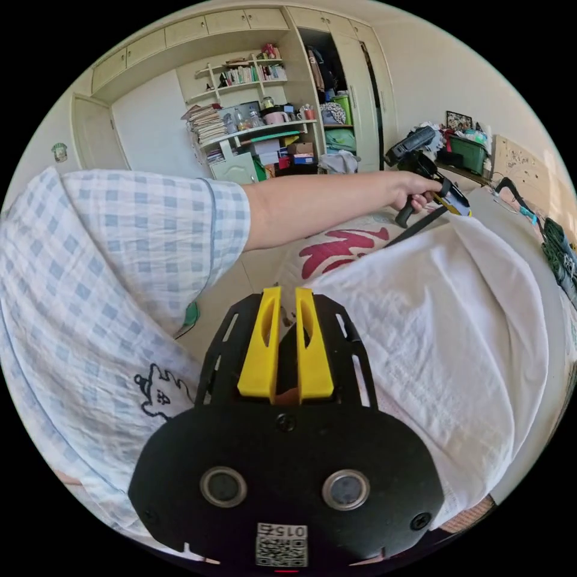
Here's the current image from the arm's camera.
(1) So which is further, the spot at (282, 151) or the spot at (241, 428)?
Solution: The farther one is the spot at (282, 151).
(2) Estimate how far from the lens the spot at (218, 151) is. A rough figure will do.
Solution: About 1.3 m from the camera.
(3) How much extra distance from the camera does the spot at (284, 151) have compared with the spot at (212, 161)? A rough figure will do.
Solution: By about 0.4 m.
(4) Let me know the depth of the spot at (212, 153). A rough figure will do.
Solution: The camera is 1.3 m from the spot at (212, 153).
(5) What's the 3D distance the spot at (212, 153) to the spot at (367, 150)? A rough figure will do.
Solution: 2.0 m
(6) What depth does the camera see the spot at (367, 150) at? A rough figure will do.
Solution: Depth: 1.7 m.
